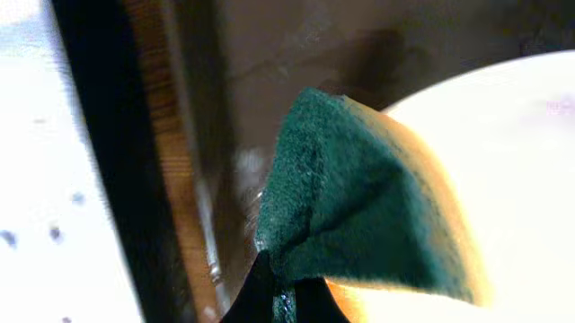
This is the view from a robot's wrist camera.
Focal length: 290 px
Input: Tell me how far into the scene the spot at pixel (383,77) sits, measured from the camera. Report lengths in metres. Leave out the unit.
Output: 0.110
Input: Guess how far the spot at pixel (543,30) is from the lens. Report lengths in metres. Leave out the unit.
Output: 0.094
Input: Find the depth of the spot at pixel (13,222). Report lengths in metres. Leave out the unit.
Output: 0.177
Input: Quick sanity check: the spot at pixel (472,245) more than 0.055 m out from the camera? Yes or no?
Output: yes
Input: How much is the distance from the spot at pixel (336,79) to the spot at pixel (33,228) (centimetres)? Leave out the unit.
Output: 19.8
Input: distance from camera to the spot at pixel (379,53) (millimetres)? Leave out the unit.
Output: 107
